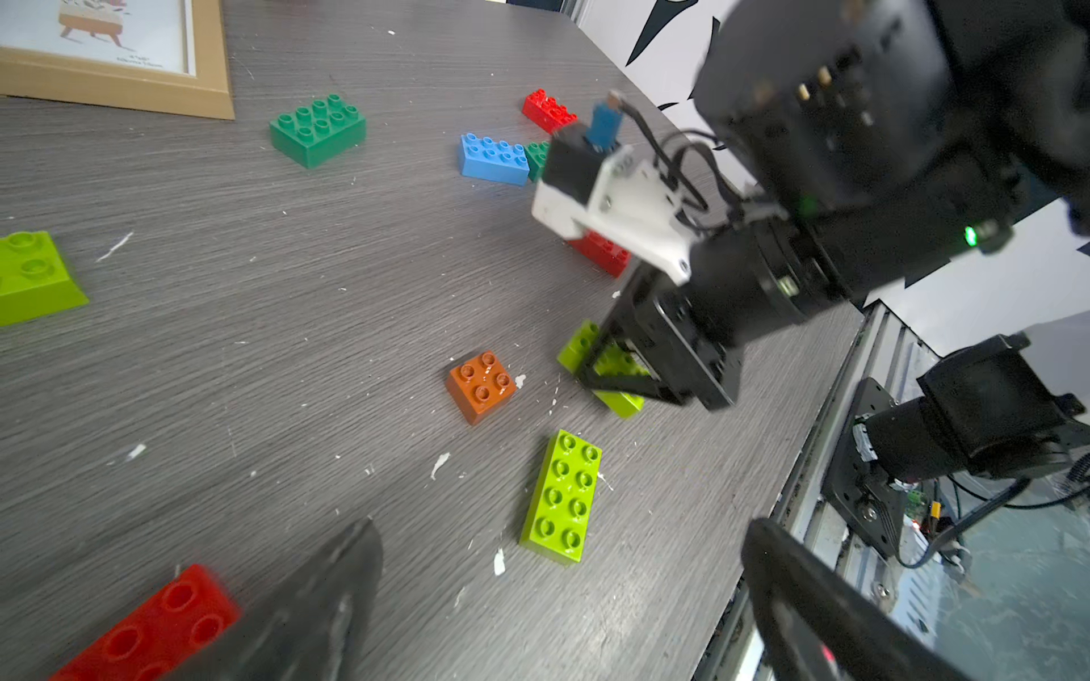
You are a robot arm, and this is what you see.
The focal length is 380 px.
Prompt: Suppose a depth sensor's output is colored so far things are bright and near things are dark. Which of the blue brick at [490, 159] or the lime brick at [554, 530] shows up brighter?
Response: the blue brick

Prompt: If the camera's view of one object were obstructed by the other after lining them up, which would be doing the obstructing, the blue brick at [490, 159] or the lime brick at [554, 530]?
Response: the lime brick

